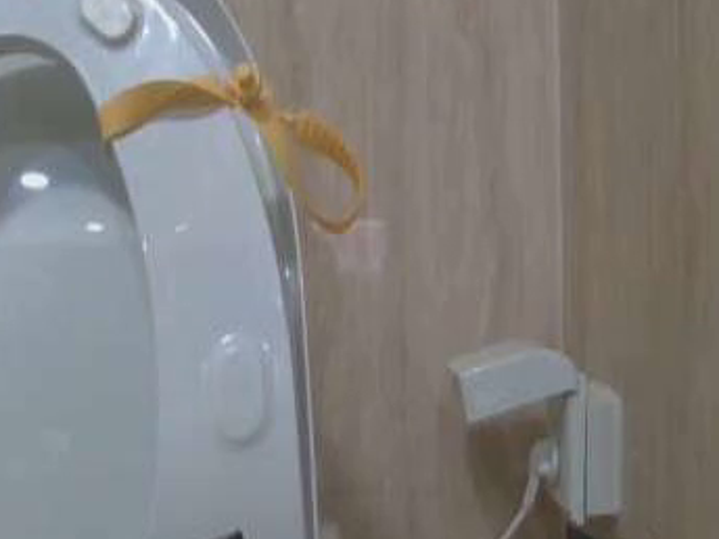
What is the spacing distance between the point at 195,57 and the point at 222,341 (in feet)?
0.464

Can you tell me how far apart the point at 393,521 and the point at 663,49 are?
1.349 ft

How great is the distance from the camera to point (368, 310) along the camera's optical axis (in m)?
0.686

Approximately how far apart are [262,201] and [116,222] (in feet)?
0.409

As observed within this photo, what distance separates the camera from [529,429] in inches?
26.58

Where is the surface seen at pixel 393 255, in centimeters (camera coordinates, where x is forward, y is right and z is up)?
(69.3, 3.6, 0.9)

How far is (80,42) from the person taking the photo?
435 mm

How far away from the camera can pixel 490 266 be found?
2.273ft

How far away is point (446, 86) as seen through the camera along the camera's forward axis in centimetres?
71.2

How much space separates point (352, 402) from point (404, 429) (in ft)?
0.185

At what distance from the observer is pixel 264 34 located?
0.716m

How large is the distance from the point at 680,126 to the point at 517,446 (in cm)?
27.0

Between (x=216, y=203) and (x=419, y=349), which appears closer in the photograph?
(x=216, y=203)

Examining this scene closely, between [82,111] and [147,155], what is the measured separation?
8.2cm

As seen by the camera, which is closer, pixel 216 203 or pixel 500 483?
pixel 216 203

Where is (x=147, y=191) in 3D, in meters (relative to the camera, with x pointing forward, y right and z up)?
(0.399, -0.122, 0.033)

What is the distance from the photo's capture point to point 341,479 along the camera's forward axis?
667 mm

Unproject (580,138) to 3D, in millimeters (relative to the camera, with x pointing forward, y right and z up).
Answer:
(708, 230, 101)

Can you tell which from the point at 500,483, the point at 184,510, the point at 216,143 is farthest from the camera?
the point at 500,483

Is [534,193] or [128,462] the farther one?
[534,193]

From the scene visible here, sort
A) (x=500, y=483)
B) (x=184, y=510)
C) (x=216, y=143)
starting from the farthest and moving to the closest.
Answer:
(x=500, y=483) > (x=216, y=143) > (x=184, y=510)

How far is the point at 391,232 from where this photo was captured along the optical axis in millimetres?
695

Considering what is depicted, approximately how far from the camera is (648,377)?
24.42 inches
